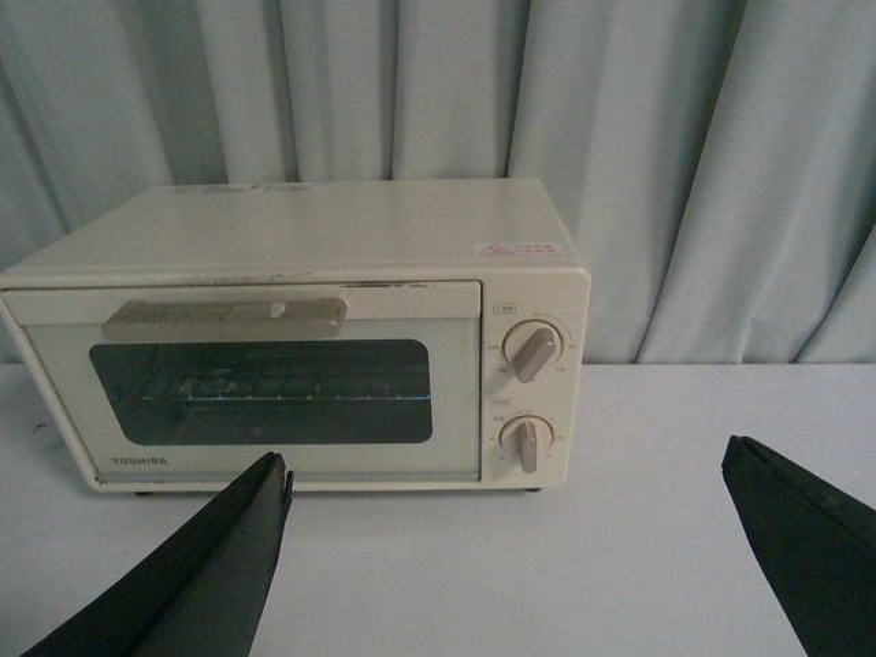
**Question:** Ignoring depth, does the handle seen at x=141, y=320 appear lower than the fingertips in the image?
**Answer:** no

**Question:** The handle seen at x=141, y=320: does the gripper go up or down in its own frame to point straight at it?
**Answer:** down

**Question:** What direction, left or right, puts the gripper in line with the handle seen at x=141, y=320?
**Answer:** left

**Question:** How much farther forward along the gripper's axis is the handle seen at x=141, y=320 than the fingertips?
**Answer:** roughly 7.3 in

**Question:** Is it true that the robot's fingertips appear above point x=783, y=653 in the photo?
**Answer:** yes

